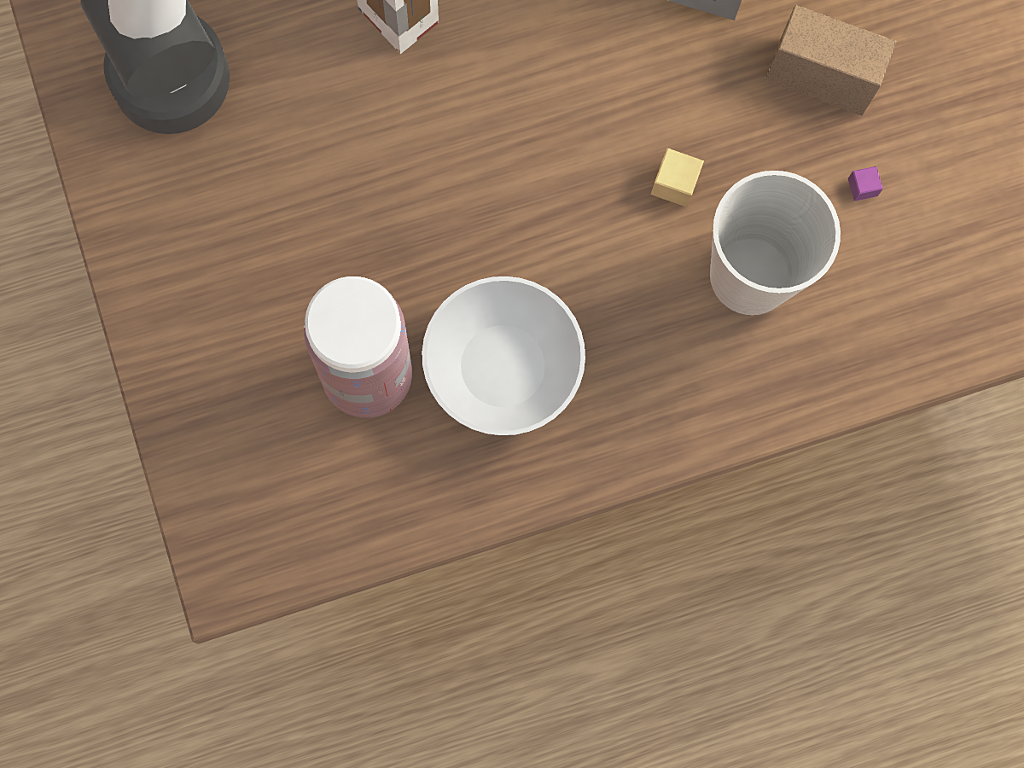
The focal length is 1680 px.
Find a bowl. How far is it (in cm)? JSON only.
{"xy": [503, 355], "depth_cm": 115.0}
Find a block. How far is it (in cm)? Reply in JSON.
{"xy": [677, 177], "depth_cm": 115.5}
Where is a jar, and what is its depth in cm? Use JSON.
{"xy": [358, 346], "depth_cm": 100.0}
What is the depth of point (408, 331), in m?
1.156
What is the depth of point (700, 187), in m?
1.183
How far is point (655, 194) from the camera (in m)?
1.175
